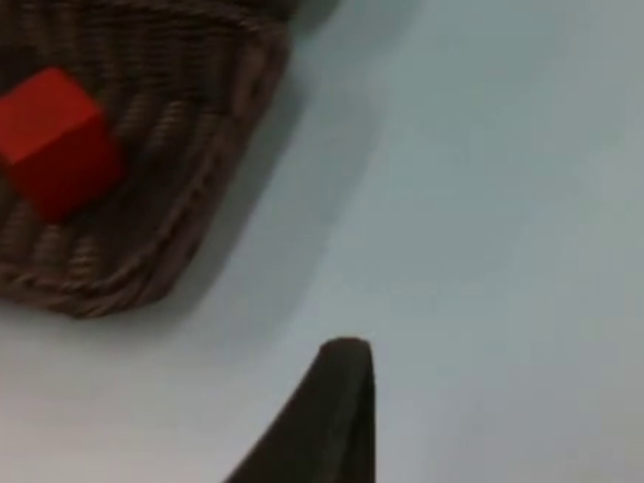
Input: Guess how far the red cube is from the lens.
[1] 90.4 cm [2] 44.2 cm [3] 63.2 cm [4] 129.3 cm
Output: 2
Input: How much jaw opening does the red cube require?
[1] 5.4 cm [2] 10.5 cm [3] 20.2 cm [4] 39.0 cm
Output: 1
